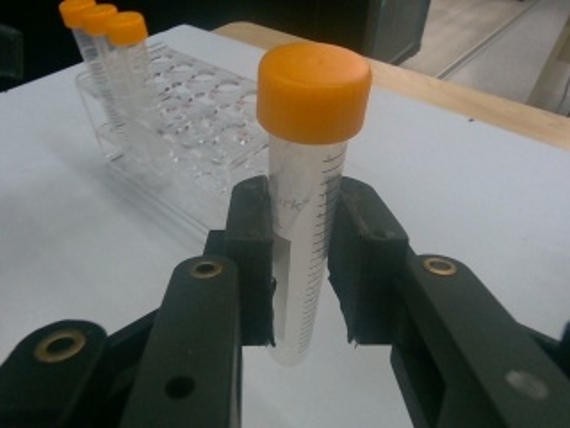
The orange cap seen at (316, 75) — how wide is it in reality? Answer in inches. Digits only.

0.7

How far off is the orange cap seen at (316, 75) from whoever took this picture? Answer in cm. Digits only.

5.9

